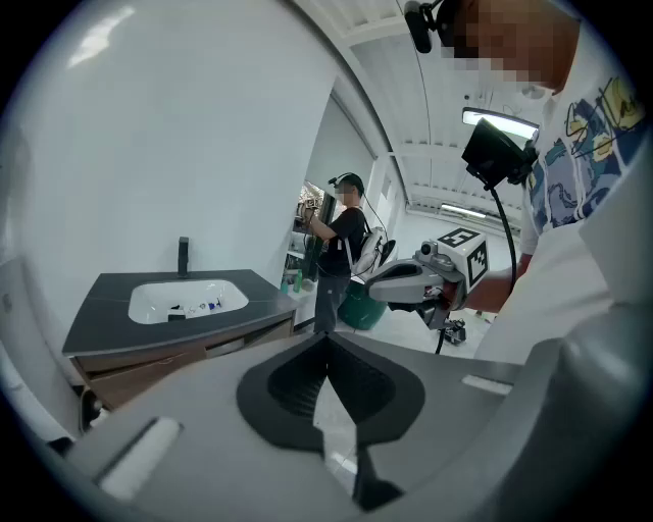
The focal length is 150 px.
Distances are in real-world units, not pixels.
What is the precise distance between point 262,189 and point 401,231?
3943 millimetres

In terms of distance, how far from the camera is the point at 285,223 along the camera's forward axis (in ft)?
3.37

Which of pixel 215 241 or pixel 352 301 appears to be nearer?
pixel 215 241

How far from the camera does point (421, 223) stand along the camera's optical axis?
12.140 feet

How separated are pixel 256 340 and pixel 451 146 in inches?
122.47

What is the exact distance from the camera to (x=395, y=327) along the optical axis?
2.06 m

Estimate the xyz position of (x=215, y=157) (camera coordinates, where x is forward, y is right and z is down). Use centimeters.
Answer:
(54.9, -52.6, -48.2)

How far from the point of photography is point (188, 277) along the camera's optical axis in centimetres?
54.8

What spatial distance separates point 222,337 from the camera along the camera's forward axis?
0.37 m

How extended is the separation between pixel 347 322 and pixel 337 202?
58.45 inches

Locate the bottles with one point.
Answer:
[197,304]

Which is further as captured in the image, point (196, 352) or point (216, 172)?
point (216, 172)

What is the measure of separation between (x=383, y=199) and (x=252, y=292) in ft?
8.99

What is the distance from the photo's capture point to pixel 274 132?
0.73 metres

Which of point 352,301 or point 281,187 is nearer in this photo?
point 281,187

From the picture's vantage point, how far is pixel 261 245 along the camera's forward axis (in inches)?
36.51

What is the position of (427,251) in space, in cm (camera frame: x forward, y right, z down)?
(22.5, 16.0, -1.4)

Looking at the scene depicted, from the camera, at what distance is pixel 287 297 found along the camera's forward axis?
0.69 meters
